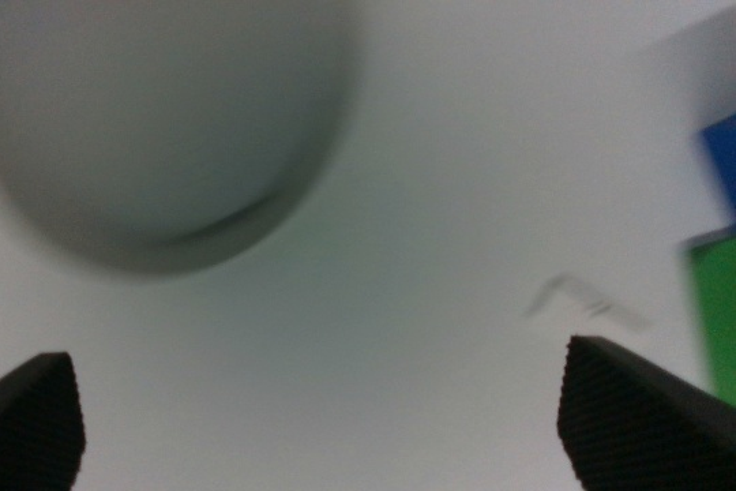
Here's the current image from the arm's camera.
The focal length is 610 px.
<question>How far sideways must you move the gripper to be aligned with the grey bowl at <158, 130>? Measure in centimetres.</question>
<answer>Left 8 cm.</answer>
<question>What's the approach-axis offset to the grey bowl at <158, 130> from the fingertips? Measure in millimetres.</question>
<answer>211 mm.</answer>
